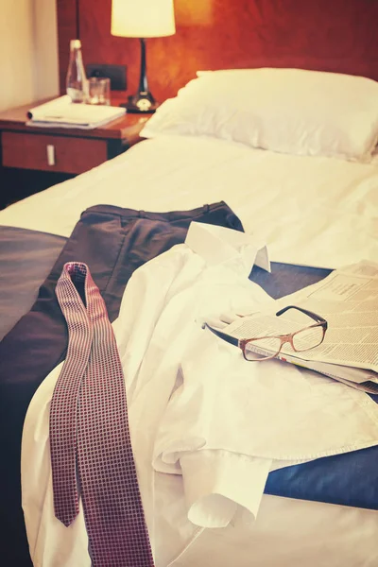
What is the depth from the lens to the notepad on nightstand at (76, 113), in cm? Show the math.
Opposite edges: (28, 110), (125, 113)
True size across the view ≈ 33.9 cm
Size in the image = sqrt((125 - 28)^2 + (113 - 110)^2) = 97 px
Focal length ≈ 670 px
Distance from the camera = focal length * true size / size in the image = 670 * 33.9 / 97 = 234.2 cm
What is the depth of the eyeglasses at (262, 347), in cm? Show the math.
Opposite edges: (203, 326), (327, 322)
True size across the view ≈ 17.0 cm
Size in the image = sqrt((327 - 203)^2 + (326 - 322)^2) = 124 px
Distance from the camera = focal length * true size / size in the image = 670 * 17.0 / 124 = 91.9 cm
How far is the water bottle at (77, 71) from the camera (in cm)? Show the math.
Opposite edges: (74, 39), (77, 103)
True size across the view ≈ 24.4 cm
Size in the image = sqrt((77 - 74)^2 + (103 - 39)^2) = 64 px
Distance from the camera = focal length * true size / size in the image = 670 * 24.4 / 64 = 255.4 cm
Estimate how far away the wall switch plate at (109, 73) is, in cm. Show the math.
Opposite edges: (86, 74), (127, 77)
True size across the view ≈ 16.8 cm
Size in the image = sqrt((127 - 86)^2 + (77 - 74)^2) = 41 px
Distance from the camera = focal length * true size / size in the image = 670 * 16.8 / 41 = 274.5 cm
